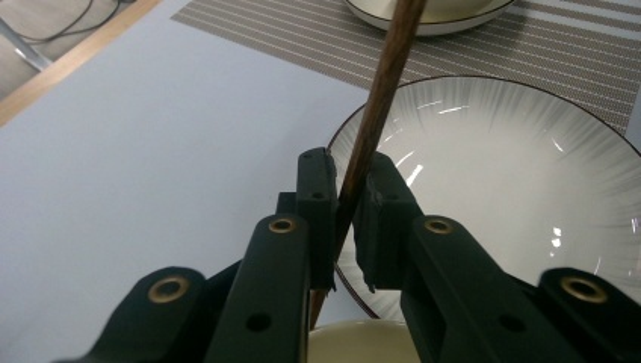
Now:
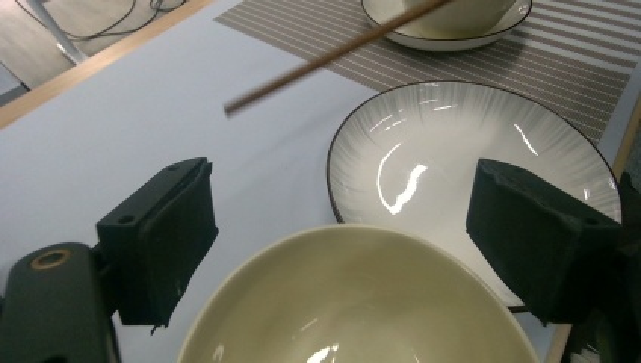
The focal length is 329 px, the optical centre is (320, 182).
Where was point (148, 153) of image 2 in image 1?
[109, 192]
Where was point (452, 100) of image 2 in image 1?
[455, 99]
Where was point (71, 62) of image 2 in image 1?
[34, 69]
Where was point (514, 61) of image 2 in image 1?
[518, 38]
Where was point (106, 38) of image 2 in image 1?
[68, 38]
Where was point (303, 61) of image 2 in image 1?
[278, 60]
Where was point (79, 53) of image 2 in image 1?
[41, 58]
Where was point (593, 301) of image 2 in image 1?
on the gripper
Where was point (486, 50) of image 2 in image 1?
[484, 28]
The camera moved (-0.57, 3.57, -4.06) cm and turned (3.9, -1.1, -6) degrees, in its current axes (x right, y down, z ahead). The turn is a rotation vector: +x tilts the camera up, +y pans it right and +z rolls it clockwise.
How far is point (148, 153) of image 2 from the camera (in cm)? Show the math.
Same point in image 1: (109, 192)
Lens distortion: small
Without the rotation = (109, 192) rotated by (-3.9, 1.1, 6) degrees = (116, 193)
Shift in y = 193 - 153 = 40 px
Pixels from centre = 193 - 182 = 11 px
Depth = (focal length * move down - pixels from centre * move ahead) / shift = (329 * 3.57 - 11 * (-4.06)) / 40 = (1174.53 - (-44.66)) / 40 = 1219.19 / 40 = 30.5 cm
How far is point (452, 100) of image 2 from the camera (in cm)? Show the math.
Same point in image 1: (455, 99)
Lens distortion: small
Without the rotation = (455, 99) rotated by (-3.9, 1.1, 6) degrees = (467, 137)
Shift in y = 137 - 100 = 37 px
Pixels from centre = 137 - 182 = -45 px
Depth = (focal length * move down - pixels from centre * move ahead) / shift = (329 * 3.57 - (-45) * (-4.06)) / 37 = (1174.53 - 182.7) / 37 = 991.83 / 37 = 26.8 cm
